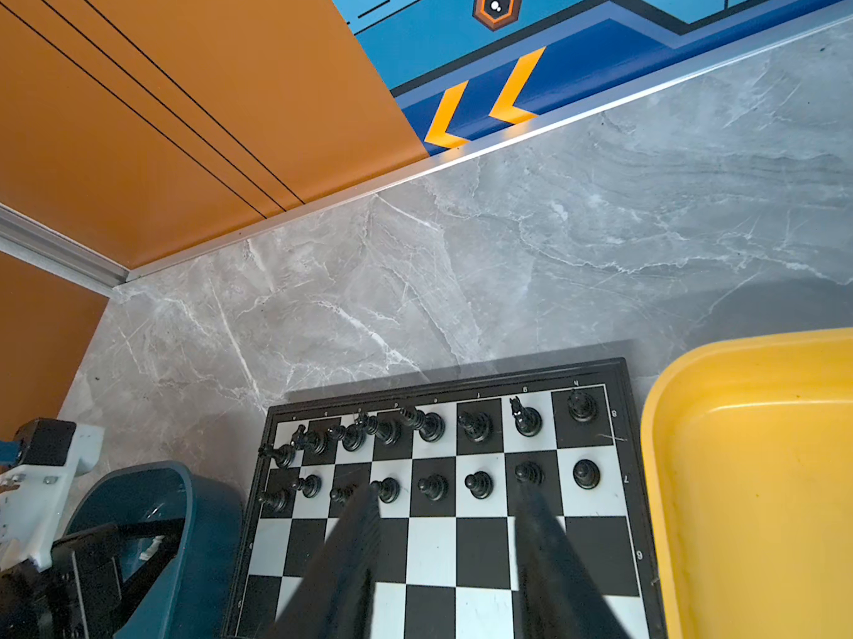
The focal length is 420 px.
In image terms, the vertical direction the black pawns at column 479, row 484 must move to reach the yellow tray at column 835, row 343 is up.
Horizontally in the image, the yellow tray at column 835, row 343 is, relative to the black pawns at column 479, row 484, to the right.
